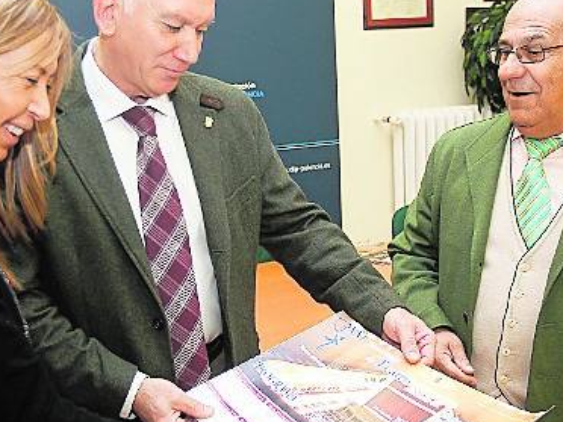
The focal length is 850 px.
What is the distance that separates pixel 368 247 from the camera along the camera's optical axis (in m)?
3.69

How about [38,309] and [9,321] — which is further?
[38,309]

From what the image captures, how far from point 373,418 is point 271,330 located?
128 centimetres

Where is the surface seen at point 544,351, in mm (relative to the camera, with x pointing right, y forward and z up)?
(497, 1648, -267)

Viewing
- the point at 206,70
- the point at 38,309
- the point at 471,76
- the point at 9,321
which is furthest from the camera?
the point at 471,76

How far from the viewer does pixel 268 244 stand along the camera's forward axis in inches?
68.5

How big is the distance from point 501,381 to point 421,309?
211mm

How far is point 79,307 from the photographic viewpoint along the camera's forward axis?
1412mm

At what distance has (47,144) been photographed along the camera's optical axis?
4.16 ft

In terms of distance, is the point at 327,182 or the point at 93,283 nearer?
the point at 93,283

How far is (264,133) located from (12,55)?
27.0 inches

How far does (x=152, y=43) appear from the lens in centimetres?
142

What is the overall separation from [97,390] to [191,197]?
386 millimetres

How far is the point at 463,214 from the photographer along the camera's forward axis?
1771mm

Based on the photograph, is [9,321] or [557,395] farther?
[557,395]

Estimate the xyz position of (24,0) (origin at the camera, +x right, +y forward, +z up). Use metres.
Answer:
(-0.33, 1.08, 0.27)

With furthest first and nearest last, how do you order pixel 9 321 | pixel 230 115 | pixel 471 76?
1. pixel 471 76
2. pixel 230 115
3. pixel 9 321

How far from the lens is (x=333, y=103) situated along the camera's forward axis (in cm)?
483

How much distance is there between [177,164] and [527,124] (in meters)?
0.72

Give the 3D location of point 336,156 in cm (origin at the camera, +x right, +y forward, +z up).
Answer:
(31, 490, 31)

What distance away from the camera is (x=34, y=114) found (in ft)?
3.70

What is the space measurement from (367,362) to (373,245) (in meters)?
2.30

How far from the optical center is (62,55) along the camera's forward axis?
3.82ft
